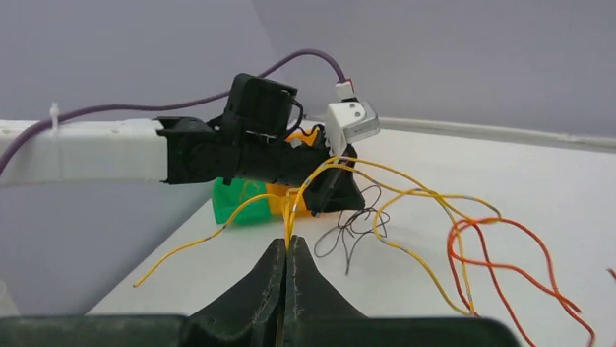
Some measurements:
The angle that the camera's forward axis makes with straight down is 57°.
